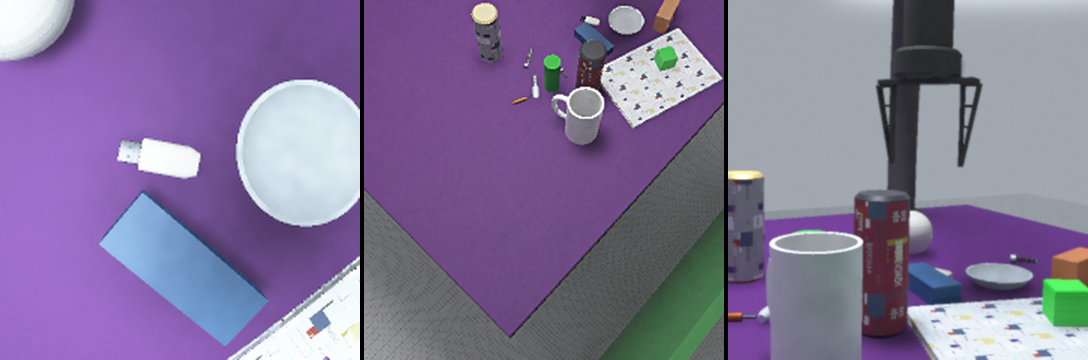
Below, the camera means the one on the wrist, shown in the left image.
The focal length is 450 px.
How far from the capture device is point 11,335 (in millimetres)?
258

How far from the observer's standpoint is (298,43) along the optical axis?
0.257m

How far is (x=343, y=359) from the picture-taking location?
264 millimetres

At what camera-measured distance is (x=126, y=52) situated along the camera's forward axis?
0.251 m
